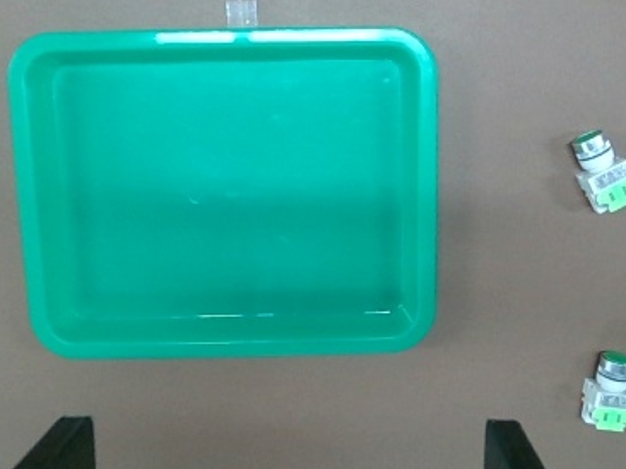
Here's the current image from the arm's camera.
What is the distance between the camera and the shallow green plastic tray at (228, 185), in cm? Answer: The camera is 55.6 cm from the shallow green plastic tray at (228, 185).
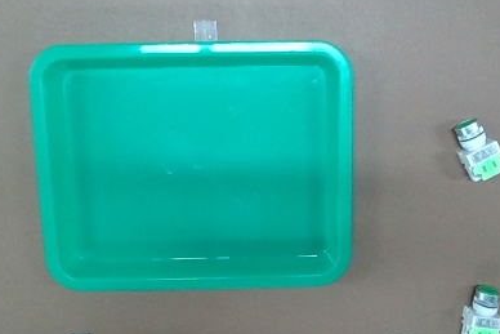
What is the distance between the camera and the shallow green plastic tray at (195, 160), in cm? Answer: The camera is 55.5 cm from the shallow green plastic tray at (195, 160).
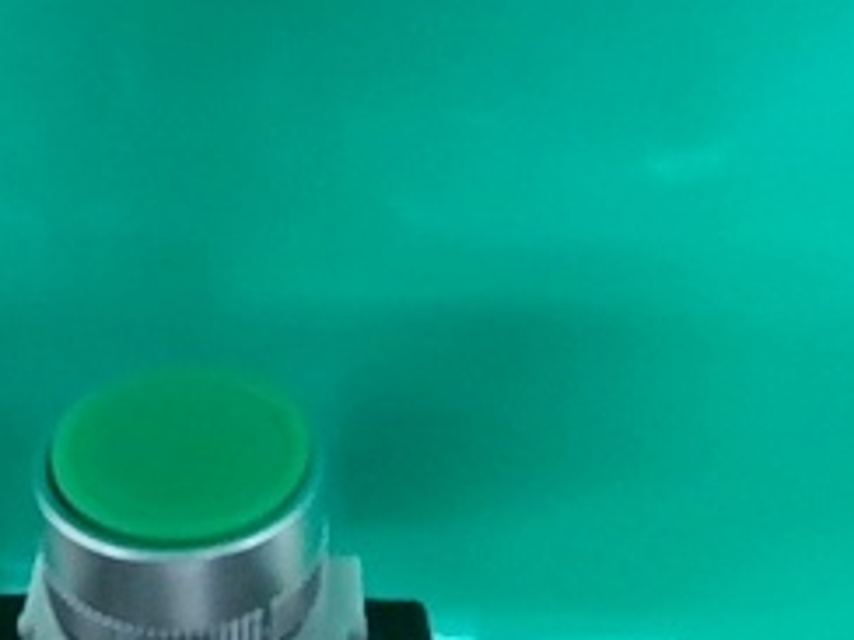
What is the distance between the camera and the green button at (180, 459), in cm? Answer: The camera is 12.6 cm from the green button at (180, 459).
